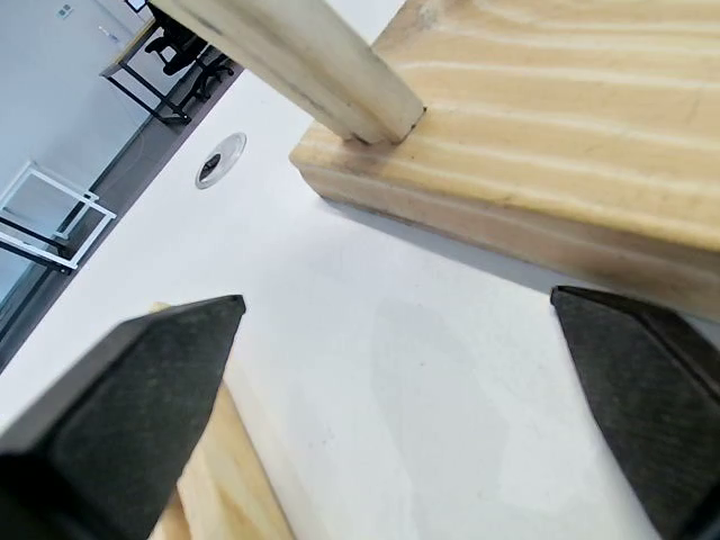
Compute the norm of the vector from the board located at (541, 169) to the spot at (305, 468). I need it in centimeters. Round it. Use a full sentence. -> The direct distance between the board located at (541, 169) and the spot at (305, 468) works out to 12 cm.
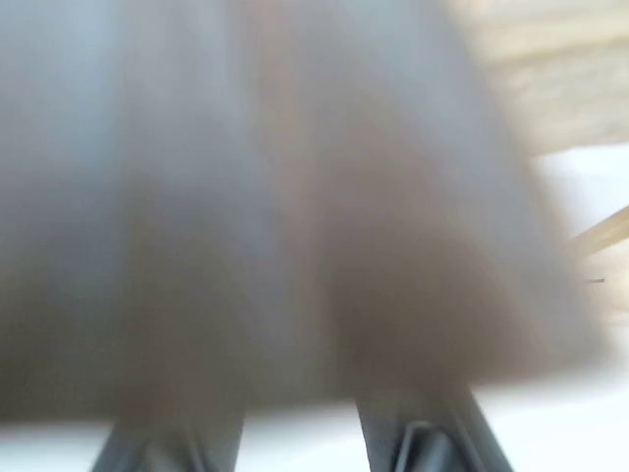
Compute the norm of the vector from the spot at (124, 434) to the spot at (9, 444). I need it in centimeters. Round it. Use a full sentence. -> The direct distance between the spot at (124, 434) and the spot at (9, 444) works out to 13 cm.
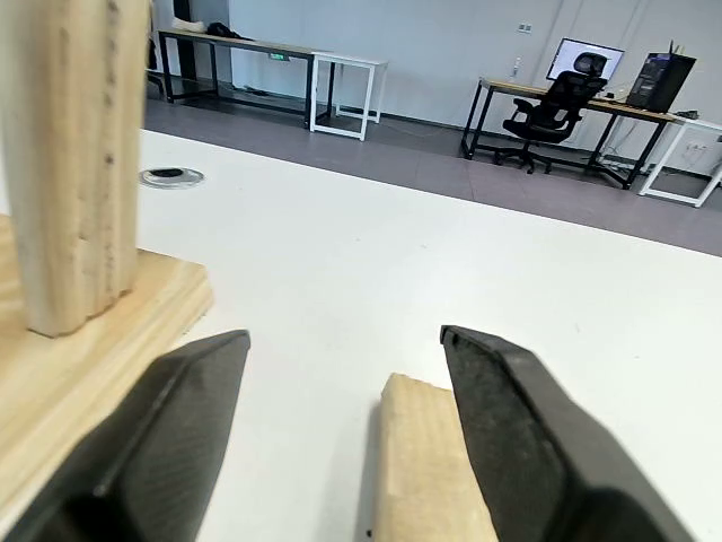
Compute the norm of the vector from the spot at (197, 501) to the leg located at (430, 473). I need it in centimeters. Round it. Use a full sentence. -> The direct distance between the spot at (197, 501) and the leg located at (430, 473) works out to 8 cm.
